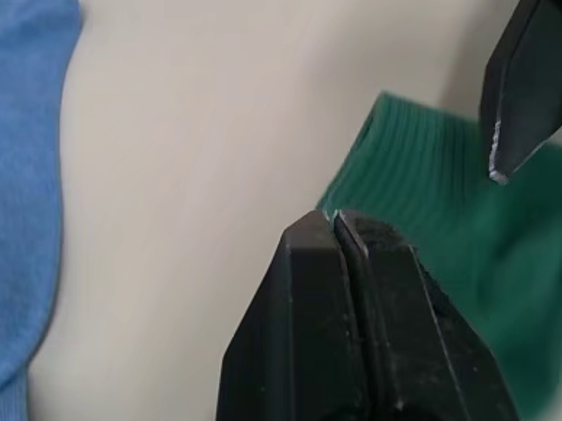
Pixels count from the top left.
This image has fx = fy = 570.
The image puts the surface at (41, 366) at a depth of 18.0 centimeters.
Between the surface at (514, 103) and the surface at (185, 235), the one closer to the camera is the surface at (514, 103).
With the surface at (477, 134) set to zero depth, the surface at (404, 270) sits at -11.2 centimeters.
